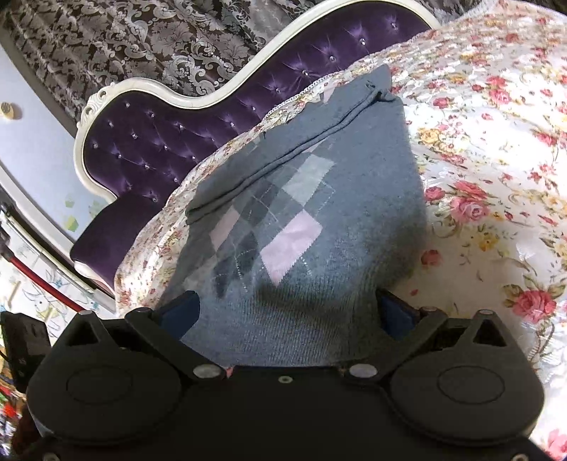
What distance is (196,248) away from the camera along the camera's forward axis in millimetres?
363

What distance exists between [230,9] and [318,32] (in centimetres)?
25.0

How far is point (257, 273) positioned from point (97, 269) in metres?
0.731

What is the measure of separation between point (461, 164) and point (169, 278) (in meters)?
0.404

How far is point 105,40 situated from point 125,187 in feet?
1.973

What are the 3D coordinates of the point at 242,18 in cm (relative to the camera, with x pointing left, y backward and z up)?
(11.9, -54.5, 57.9)

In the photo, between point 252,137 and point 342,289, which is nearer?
point 342,289

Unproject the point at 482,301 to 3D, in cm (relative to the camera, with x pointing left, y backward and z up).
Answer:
(-8.3, -8.7, -3.0)

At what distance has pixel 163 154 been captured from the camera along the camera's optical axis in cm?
83.1

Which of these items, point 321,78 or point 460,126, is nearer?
point 460,126

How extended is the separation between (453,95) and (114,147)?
993 mm

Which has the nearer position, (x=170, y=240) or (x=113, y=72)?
(x=170, y=240)

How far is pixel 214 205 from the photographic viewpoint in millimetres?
423

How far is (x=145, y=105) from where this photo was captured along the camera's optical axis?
0.756 meters

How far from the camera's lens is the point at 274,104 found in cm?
69.6

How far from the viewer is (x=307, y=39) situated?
556mm

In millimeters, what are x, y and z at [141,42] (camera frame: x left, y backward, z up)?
(504, -640, 654)

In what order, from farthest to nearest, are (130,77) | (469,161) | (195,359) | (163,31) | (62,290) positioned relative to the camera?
(62,290) > (130,77) > (163,31) > (469,161) > (195,359)

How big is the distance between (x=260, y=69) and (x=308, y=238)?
0.648 metres

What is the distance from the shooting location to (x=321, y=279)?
164mm

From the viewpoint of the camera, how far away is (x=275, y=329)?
0.159 m

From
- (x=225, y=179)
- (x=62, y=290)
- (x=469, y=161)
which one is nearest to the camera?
(x=469, y=161)

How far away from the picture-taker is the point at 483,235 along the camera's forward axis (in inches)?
4.21
